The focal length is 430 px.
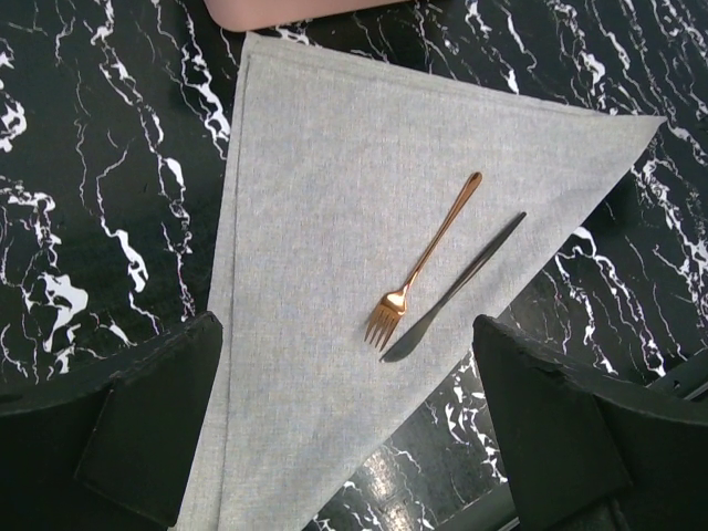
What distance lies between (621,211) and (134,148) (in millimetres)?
501

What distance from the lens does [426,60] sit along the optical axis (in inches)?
17.89

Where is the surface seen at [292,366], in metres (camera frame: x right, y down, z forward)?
(-0.052, 0.080, 0.353)

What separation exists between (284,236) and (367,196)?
8.7 cm

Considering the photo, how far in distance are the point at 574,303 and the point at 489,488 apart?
201 mm

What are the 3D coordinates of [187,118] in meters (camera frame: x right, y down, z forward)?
(-0.147, -0.132, 0.375)

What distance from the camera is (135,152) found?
0.358m

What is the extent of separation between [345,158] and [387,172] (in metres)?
0.042

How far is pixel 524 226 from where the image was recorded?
1.441 feet

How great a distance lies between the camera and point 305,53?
1.367ft

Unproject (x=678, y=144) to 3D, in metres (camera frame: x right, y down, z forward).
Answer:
(0.400, -0.155, 0.527)

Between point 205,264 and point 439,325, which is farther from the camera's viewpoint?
point 439,325

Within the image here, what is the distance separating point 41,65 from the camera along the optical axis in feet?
1.156

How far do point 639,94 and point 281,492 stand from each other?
598mm

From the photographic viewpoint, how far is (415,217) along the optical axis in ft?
1.346

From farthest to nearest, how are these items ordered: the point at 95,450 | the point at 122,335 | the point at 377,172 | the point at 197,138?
the point at 377,172, the point at 197,138, the point at 122,335, the point at 95,450

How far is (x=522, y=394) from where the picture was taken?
11.1 cm

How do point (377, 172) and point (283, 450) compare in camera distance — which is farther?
point (377, 172)

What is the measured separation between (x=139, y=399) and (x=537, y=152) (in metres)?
0.468

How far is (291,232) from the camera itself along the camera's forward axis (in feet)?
1.234

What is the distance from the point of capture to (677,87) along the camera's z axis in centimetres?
54.8

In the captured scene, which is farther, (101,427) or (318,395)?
(318,395)

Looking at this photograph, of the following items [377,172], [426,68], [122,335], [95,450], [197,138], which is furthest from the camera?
[426,68]
